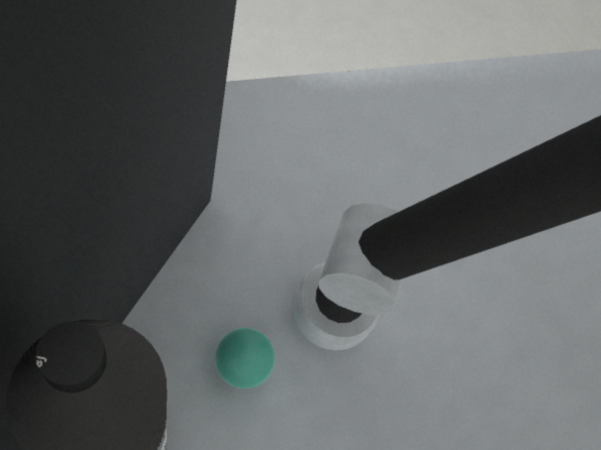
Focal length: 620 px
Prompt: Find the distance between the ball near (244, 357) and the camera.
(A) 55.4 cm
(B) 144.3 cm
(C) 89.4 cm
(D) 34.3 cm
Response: A

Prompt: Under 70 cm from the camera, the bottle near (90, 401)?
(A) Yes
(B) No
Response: A

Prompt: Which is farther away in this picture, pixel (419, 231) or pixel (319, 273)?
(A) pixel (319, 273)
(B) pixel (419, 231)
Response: A

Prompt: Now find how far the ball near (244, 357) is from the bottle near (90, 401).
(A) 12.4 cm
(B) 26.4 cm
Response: B

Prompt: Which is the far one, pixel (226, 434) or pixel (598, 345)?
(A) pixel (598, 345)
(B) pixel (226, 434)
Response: A

